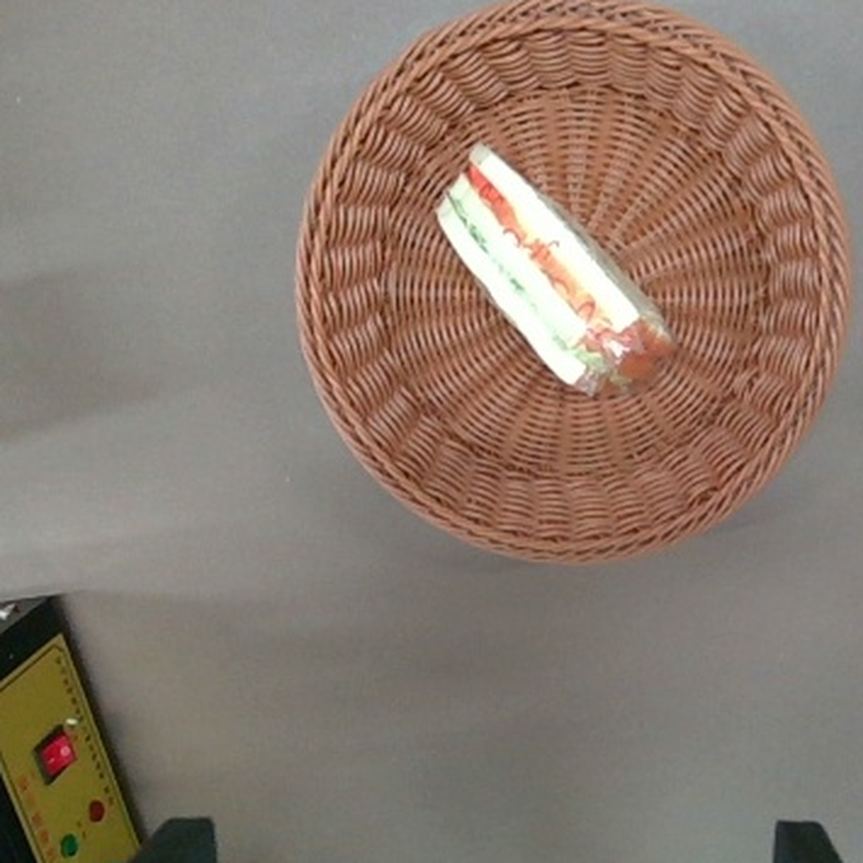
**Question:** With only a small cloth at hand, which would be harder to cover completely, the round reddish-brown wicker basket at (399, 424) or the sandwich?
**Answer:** The round reddish-brown wicker basket

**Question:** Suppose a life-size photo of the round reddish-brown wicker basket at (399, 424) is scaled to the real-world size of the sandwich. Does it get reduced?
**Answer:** Yes

